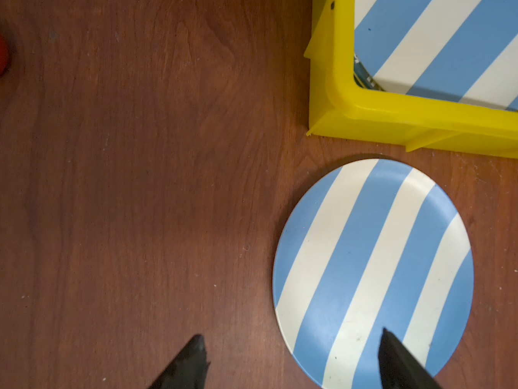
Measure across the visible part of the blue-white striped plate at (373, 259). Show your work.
True size ≈ 20.4 cm
Edge pixels: (279, 325), (466, 231)
Size in the image = √((466 − 279)² + (325 − 231)²) = 209 px
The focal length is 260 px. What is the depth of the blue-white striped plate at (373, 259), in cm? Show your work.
Distance = focal length × true size / size in the image = 260 × 20.4 / 209 = 25.4 cm
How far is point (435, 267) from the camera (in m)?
0.26
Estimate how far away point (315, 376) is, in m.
0.22
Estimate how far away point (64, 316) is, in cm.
18.6
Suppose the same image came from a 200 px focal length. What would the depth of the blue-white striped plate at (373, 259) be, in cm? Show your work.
Distance = focal length × true size / size in the image = 200 × 20.4 / 209 = 19.5 cm
